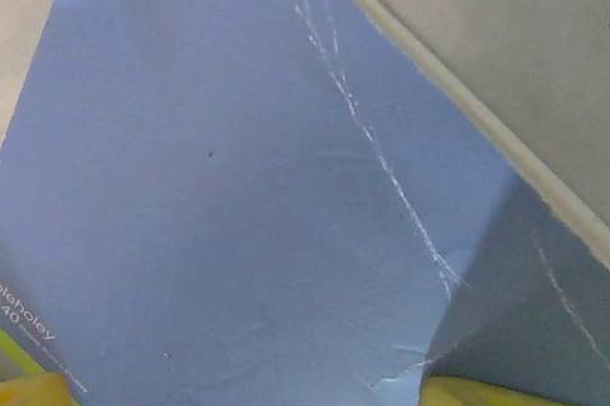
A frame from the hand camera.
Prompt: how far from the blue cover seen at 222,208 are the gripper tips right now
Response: 3.6 cm

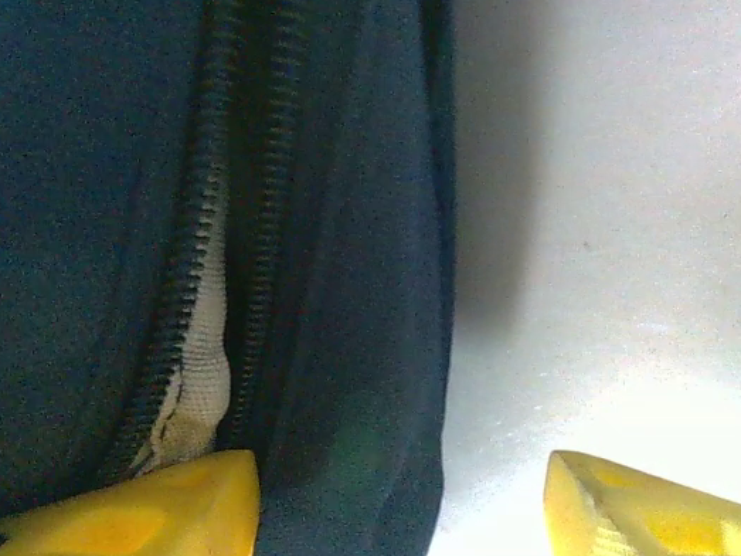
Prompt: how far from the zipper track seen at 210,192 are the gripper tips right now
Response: 5.5 cm

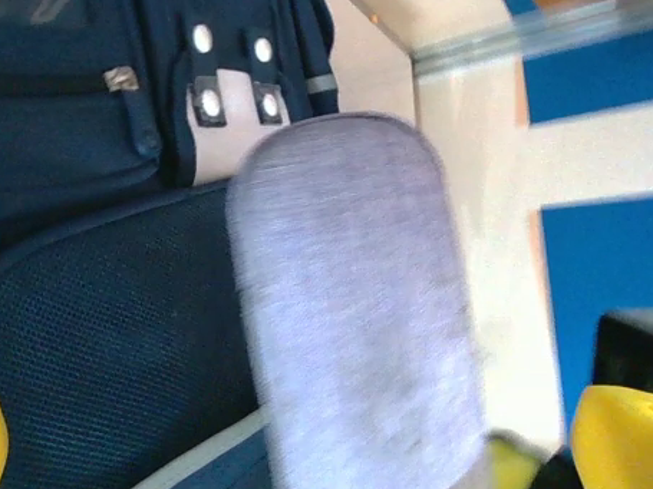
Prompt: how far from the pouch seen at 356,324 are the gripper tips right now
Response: 5.2 cm

